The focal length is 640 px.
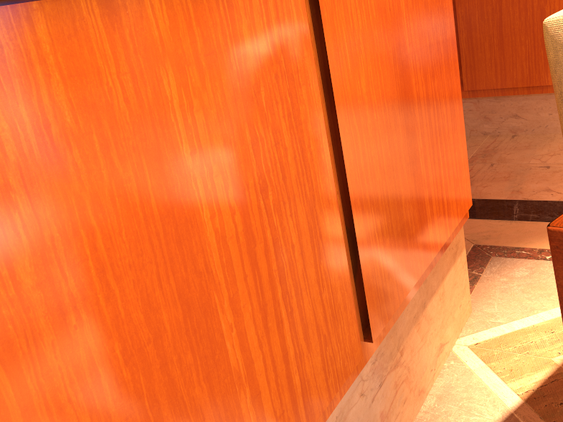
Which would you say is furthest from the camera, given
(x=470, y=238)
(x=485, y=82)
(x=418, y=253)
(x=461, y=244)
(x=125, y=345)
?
(x=485, y=82)

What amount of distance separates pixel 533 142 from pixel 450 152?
6.83ft

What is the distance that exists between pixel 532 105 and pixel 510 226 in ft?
4.42

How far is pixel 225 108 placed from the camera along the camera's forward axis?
2.85 ft

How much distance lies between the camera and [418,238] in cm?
151

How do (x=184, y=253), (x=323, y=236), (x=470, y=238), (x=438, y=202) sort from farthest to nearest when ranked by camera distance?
(x=470, y=238)
(x=438, y=202)
(x=323, y=236)
(x=184, y=253)

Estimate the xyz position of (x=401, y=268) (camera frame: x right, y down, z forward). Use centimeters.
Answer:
(27, 13, 143)

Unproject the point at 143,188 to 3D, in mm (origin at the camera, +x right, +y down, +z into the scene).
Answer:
(-161, -26, 745)

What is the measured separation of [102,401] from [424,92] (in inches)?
43.0

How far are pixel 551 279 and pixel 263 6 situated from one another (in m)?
1.60

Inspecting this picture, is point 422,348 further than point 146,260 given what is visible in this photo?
Yes

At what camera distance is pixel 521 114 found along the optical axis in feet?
12.0

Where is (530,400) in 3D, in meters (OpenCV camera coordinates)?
(0.62, 0.47, 1.61)

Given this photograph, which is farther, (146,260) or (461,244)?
(461,244)

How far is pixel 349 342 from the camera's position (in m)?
1.22

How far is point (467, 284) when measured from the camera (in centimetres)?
199

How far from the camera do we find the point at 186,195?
81cm

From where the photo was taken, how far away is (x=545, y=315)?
6.38 ft

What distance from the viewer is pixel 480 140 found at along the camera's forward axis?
375 centimetres

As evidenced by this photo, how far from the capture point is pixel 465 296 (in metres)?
1.97

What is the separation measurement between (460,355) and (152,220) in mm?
1328

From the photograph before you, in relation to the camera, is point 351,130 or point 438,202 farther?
point 438,202

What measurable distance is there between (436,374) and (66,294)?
132 centimetres
